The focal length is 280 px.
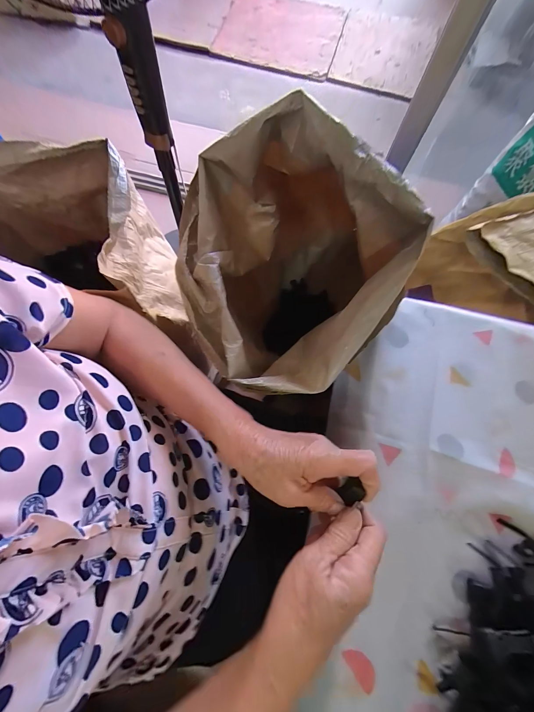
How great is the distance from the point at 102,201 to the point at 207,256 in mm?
293

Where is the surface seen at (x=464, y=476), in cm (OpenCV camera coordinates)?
(23.0, 14.0, 32.1)

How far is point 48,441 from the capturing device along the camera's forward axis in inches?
7.30

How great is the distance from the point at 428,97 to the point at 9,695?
3.702 ft

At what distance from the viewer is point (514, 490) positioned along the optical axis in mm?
320

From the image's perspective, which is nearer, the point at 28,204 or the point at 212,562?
the point at 212,562

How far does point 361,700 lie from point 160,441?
31.8 cm

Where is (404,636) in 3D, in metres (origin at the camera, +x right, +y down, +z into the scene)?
(0.138, 0.282, 0.278)

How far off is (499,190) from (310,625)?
3.126 ft

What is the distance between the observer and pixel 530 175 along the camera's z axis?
61.2 centimetres

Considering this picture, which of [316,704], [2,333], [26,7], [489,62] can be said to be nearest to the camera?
[2,333]

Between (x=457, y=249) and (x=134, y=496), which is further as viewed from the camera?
(x=457, y=249)

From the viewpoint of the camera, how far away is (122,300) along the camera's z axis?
336 millimetres

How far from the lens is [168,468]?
0.281m

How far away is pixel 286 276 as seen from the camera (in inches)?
33.07

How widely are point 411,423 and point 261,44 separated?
2.290 m

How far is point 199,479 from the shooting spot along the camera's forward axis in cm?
31.2

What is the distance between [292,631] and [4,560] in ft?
0.589

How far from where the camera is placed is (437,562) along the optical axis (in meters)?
0.301

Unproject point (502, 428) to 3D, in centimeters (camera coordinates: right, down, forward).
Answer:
(29.2, 9.0, 34.3)

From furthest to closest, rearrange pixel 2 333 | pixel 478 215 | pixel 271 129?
pixel 478 215 > pixel 271 129 > pixel 2 333

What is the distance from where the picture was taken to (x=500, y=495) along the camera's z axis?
12.49 inches
